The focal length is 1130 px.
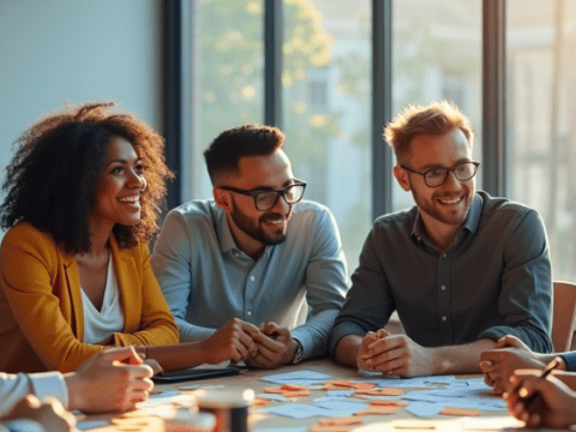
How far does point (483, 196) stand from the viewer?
11.2 ft

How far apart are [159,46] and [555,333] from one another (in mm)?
3788

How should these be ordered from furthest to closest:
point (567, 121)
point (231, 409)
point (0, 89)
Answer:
point (0, 89)
point (567, 121)
point (231, 409)

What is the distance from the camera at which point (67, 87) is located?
20.4 feet

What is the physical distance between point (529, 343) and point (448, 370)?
13.5 inches

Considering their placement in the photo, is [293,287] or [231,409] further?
[293,287]

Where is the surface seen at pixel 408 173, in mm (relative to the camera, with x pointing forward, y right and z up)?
(3323, 356, 126)

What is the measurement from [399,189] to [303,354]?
237 cm

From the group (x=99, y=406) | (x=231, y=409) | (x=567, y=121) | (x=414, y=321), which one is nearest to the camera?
(x=231, y=409)

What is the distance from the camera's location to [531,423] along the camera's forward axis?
2050 millimetres

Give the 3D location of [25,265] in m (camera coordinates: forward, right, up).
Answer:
(2.72, -0.63, -0.12)

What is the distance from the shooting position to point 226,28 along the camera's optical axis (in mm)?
6235

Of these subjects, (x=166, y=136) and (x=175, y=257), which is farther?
(x=166, y=136)

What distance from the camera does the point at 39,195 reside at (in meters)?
2.87

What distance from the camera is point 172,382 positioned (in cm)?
266

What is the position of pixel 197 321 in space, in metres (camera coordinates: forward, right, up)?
(3.62, -0.29, -0.34)

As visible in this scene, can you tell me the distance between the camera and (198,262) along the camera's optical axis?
3599mm

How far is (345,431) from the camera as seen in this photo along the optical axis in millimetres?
2051

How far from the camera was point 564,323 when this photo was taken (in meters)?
3.29

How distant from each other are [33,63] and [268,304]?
9.90ft

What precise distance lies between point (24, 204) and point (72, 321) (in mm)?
330

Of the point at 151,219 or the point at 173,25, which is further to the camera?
the point at 173,25

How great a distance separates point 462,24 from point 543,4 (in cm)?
43
